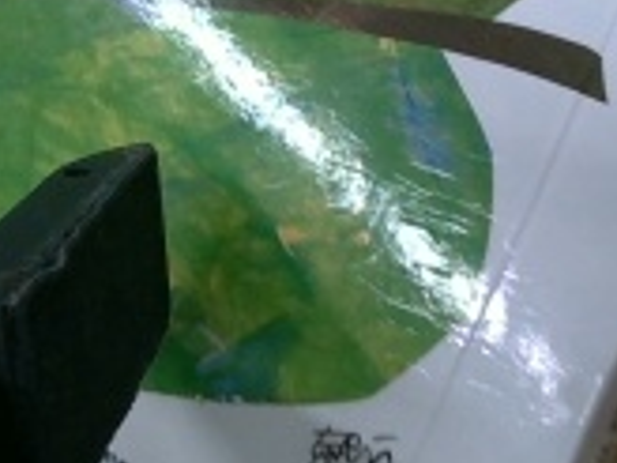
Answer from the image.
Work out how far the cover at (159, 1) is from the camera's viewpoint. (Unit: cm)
9.8 cm

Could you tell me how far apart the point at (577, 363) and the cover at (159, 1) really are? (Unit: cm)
6.3 cm

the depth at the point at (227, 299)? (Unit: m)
0.092 m

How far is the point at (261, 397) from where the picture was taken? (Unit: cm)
8.9 cm

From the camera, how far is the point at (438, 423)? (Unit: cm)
8.2 cm

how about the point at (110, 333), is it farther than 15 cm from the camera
No

